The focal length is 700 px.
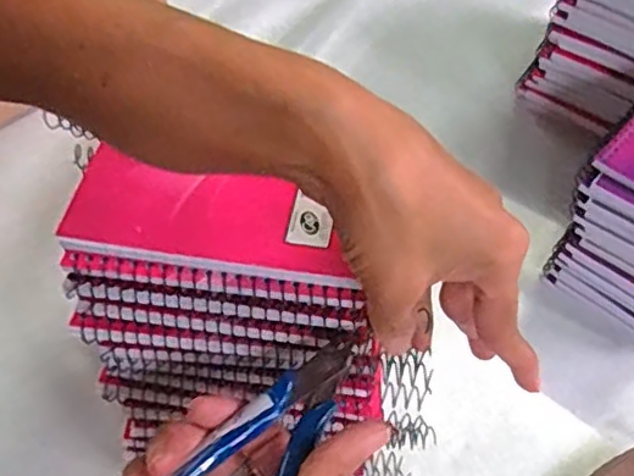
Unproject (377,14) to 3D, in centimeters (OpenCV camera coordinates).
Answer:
(5.7, -20.4, 65.5)

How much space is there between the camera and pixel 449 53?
2.067 feet

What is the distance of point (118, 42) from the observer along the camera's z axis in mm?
217

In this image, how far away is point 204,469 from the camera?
0.922ft

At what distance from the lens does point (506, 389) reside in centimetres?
42.4

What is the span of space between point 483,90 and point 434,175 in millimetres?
393

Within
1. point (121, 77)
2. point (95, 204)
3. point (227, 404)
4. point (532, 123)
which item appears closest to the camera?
point (121, 77)

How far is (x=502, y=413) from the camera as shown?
1.362 ft

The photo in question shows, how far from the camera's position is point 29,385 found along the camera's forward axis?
419mm

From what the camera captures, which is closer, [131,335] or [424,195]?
[424,195]

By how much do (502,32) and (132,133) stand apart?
0.505 metres

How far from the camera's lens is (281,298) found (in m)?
0.307

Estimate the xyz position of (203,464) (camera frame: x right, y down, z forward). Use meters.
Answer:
(-0.045, 0.090, 0.281)

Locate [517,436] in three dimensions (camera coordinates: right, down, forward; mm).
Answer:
(120, 119, 407)

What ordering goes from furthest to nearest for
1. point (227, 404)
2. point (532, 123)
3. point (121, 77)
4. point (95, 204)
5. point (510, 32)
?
point (510, 32) > point (532, 123) > point (95, 204) > point (227, 404) > point (121, 77)

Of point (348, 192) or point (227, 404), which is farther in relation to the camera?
point (227, 404)

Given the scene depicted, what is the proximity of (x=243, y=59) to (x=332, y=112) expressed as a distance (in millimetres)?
31

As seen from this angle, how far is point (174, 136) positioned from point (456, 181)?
0.311 feet

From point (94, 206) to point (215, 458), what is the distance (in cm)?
12.2

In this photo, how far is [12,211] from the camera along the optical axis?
511mm

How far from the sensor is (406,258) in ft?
0.790

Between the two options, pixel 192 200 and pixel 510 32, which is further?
pixel 510 32

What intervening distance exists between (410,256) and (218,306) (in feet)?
0.346
